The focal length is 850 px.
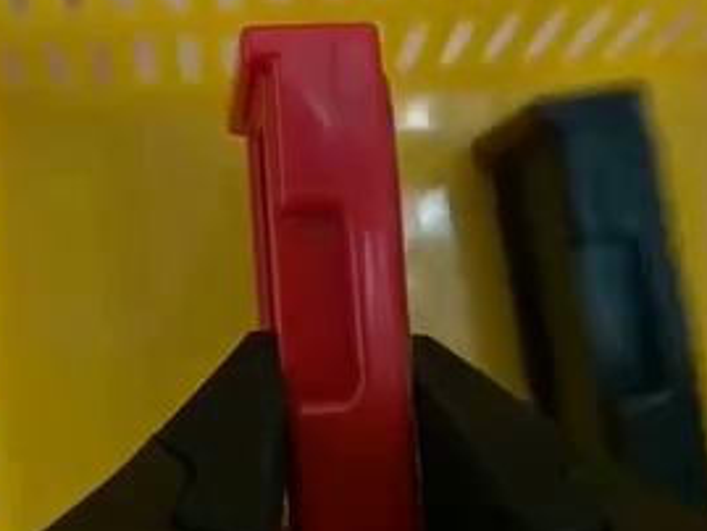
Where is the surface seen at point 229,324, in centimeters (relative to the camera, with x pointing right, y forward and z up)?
(-2.1, 14.3, -1.0)

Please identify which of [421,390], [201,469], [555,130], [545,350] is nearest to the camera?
[201,469]

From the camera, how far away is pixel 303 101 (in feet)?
0.298

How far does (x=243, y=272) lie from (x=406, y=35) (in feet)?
0.154

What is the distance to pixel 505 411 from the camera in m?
0.086

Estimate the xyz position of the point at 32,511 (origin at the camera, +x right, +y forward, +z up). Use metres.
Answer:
(-0.053, 0.138, -0.041)

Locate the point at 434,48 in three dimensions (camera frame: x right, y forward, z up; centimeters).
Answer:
(1.2, 13.4, 3.4)

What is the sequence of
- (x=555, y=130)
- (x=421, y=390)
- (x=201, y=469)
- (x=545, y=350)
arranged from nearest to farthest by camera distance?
(x=201, y=469) → (x=421, y=390) → (x=555, y=130) → (x=545, y=350)

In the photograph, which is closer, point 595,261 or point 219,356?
point 595,261

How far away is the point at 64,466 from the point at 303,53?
0.279 feet

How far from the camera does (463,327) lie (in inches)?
5.84

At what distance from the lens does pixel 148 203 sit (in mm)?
142

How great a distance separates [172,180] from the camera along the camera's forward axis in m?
0.143

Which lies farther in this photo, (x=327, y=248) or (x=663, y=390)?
(x=663, y=390)

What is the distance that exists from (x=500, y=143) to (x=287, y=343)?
2.40 inches

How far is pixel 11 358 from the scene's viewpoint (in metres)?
0.137

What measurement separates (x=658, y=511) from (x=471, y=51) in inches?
3.42

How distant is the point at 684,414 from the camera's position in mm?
116

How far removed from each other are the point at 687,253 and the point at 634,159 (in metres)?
0.042

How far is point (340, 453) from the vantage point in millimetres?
87

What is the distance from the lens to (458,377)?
0.310ft

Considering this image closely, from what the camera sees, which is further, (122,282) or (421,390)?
(122,282)

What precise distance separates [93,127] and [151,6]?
36mm
